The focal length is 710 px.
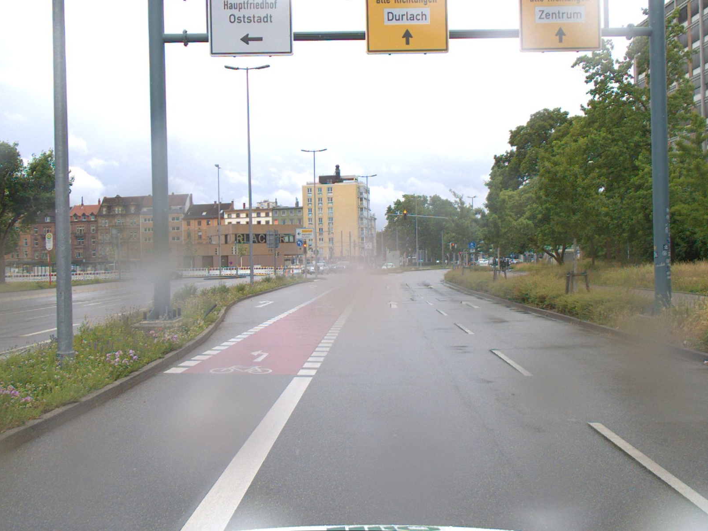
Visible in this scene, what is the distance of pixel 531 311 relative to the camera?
23.5m

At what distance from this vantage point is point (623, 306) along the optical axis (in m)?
16.8

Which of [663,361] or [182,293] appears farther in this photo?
[182,293]

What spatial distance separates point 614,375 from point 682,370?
1.23 meters

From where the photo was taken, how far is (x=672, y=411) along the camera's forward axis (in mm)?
7472

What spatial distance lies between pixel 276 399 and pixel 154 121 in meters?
8.48

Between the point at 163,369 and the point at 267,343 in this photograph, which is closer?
the point at 163,369

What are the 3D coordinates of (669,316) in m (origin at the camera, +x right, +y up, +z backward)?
(5.92, -0.91, -13.50)

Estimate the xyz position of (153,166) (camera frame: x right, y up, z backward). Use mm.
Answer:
(-4204, 1988, -14929)

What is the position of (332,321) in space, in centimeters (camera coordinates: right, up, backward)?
(-59, -146, -1957)

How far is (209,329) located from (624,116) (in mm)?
38817

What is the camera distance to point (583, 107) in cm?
4861

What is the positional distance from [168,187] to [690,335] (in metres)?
10.4

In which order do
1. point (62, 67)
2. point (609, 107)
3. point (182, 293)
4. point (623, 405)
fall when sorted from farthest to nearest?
point (609, 107)
point (182, 293)
point (62, 67)
point (623, 405)

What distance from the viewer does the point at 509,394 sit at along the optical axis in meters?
8.51

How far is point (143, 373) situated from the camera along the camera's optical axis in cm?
939

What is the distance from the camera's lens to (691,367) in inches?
418

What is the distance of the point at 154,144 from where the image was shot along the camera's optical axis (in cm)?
1479

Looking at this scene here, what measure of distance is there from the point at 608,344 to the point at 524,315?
7.57 meters

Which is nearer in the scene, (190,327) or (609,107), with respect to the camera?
(190,327)

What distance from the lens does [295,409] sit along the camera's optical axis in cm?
760

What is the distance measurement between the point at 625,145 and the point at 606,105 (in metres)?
2.84

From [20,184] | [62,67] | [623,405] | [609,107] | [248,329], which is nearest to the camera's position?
[623,405]
